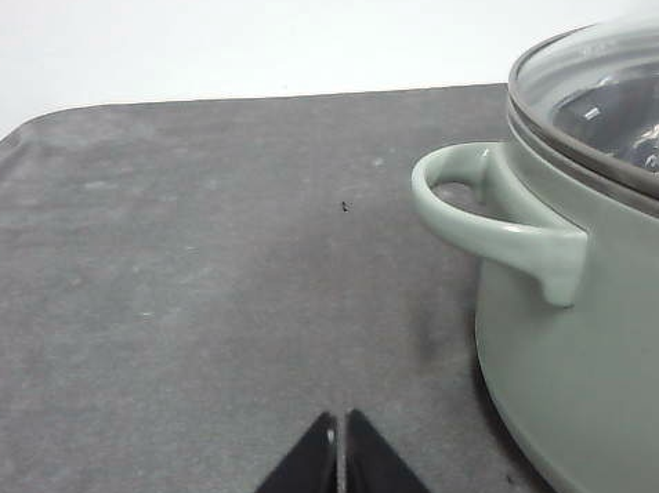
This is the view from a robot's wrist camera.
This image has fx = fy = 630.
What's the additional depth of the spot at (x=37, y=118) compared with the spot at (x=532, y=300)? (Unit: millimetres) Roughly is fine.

550 mm

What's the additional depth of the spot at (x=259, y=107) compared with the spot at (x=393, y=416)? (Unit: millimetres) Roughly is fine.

437 mm

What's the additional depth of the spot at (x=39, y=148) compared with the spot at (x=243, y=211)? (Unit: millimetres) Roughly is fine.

166 mm

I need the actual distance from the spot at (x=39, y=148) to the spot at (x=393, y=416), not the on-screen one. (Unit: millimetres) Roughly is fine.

518 mm

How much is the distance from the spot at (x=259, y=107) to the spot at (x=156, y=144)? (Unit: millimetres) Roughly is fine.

139 mm

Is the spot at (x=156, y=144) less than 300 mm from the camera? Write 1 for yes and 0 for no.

0

